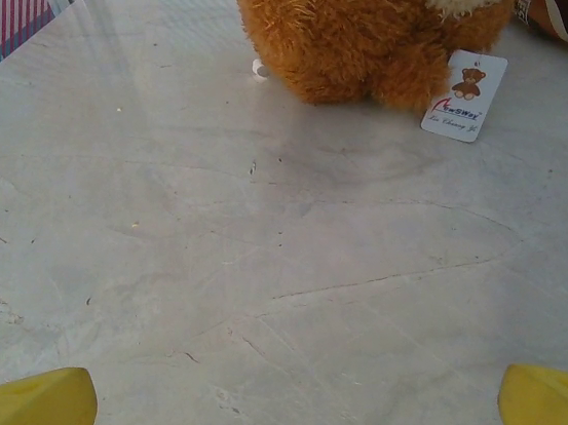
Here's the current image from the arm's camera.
> Is the bear located at x=370, y=36 positioned less than 50 cm from the arm's fingertips?
yes
> State the lateral offset of the paper tag located at x=464, y=95 with respect to the gripper tips. Measure in centimetres. Round it. Number only. Use signs: + is right.
10
> What's the depth of the paper tag located at x=464, y=95 in this frame, in centimetres? Round it. Number only.
23
